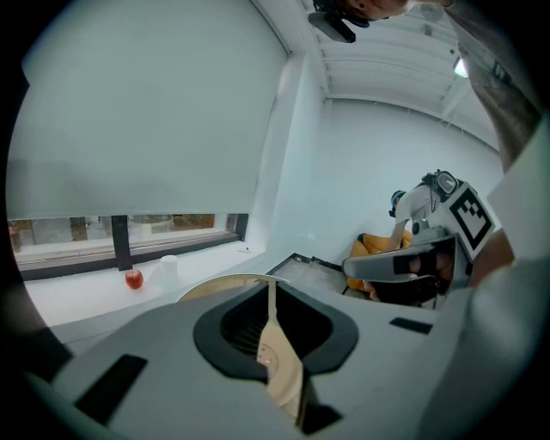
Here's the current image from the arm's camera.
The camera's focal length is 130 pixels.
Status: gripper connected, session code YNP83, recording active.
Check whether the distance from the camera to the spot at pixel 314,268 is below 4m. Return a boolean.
True
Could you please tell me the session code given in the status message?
The code is YNP83.
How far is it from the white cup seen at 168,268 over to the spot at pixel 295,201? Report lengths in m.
1.23
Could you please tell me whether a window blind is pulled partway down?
Yes, a pale blind covers most of the window.
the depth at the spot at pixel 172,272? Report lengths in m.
0.47
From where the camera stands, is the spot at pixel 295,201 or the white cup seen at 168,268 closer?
white cup seen at 168,268
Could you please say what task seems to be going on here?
Someone seems to be operating a hand-held gripper near a windowsill, perhaps to pick something up.
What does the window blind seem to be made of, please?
It seems to be made of fabric.
